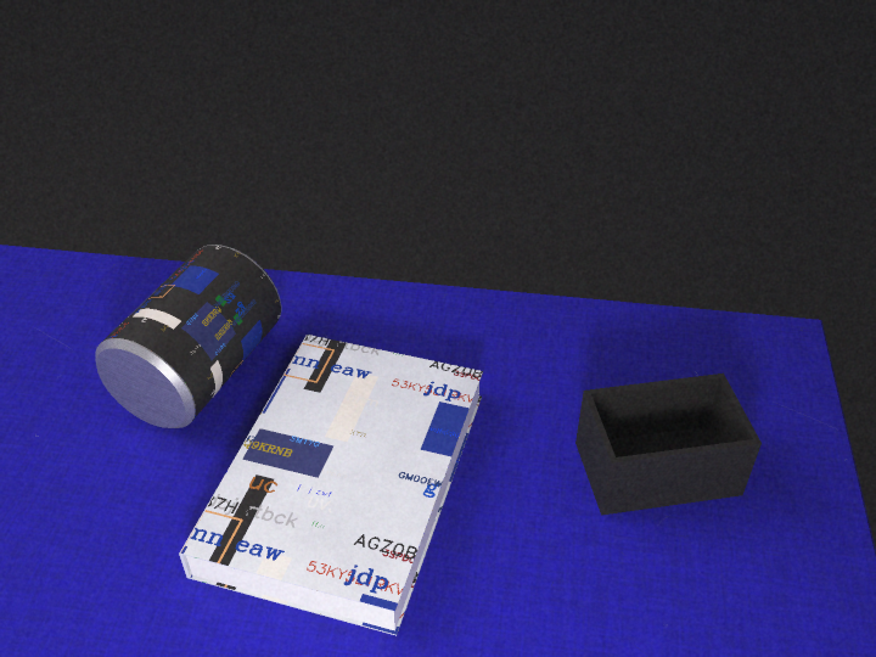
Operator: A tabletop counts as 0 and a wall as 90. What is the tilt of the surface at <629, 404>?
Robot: Around 90 deg
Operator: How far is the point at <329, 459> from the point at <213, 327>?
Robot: Around 11.4 cm
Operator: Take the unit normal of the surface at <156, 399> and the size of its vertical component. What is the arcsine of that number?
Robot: Around 0 deg
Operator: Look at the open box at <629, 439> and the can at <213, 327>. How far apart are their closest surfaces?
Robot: Around 21.7 cm
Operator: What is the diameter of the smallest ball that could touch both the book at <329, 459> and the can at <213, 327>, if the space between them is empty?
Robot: Around 2.5 cm
